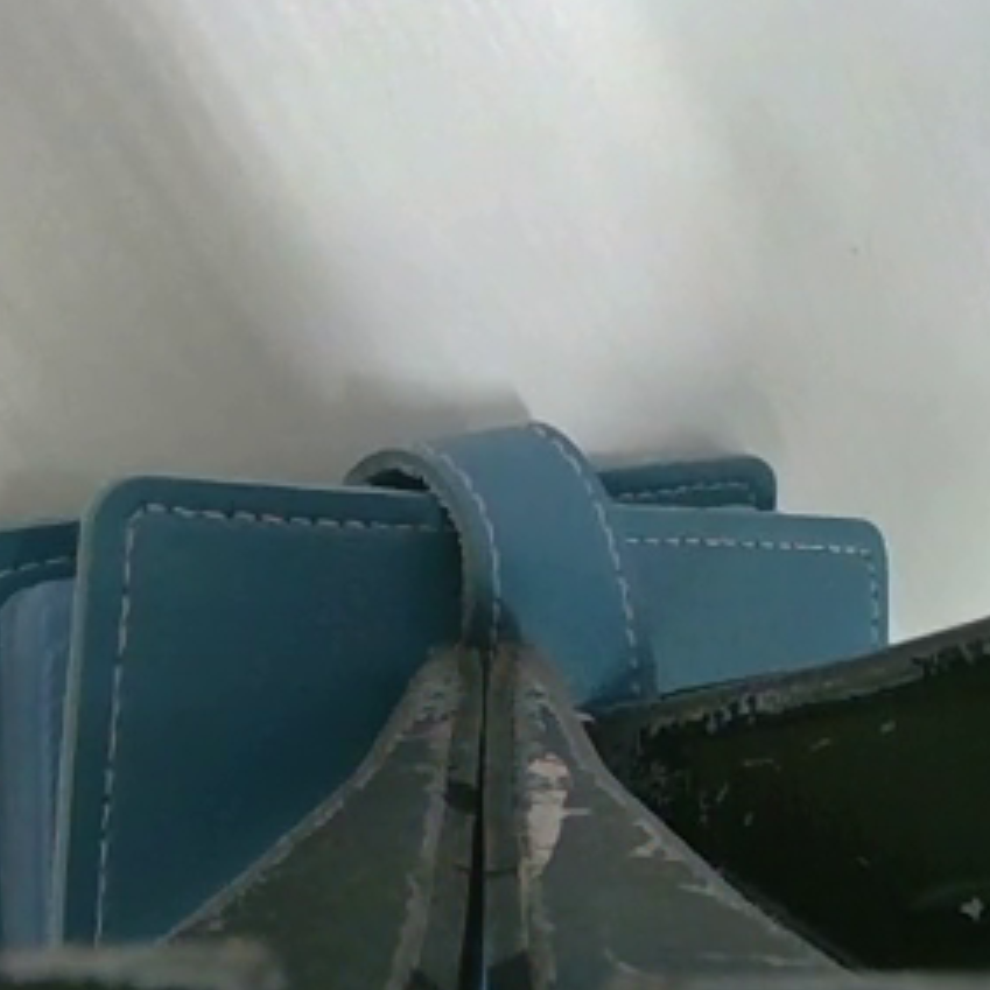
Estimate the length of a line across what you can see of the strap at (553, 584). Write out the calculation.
Actual size ≈ 3.2 cm
Endpoints: (447, 439), (637, 699)
Size in pixels = √((637 - 447)² + (699 - 439)²) = 322 px
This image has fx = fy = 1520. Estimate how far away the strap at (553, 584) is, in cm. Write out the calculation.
Depth = focal length × actual size / size in pixels = 1520 × 3.2 / 322 = 15.1 cm
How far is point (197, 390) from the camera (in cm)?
14.9
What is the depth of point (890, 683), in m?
0.130
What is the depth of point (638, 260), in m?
0.181
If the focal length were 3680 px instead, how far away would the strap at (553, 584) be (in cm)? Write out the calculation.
Depth = focal length × actual size / size in pixels = 3680 × 3.2 / 322 = 36.6 cm
